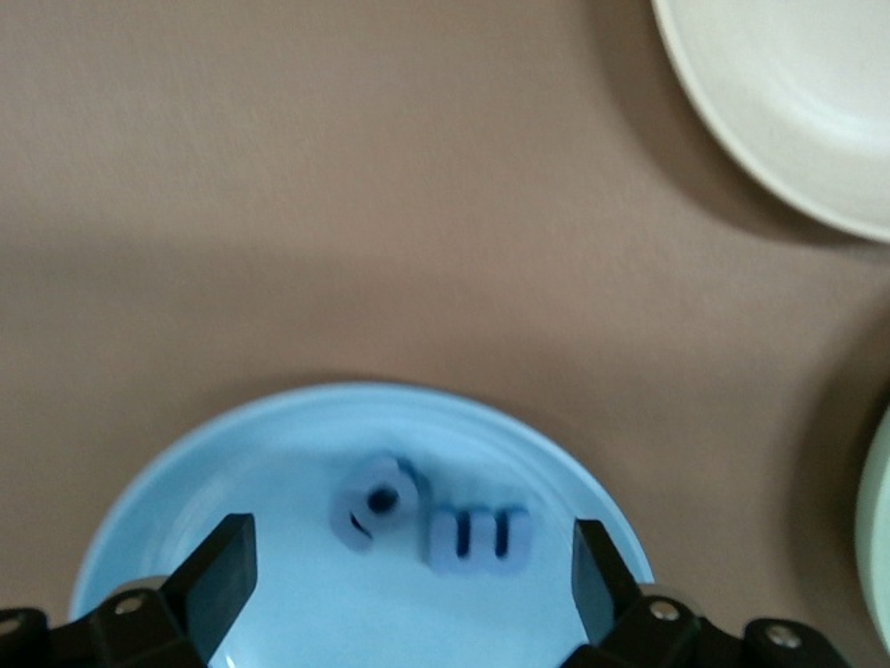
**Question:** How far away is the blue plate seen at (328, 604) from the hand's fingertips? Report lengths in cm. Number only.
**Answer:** 6.0

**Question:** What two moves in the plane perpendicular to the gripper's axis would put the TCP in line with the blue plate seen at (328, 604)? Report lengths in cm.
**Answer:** left: 3.4, down: 3.8

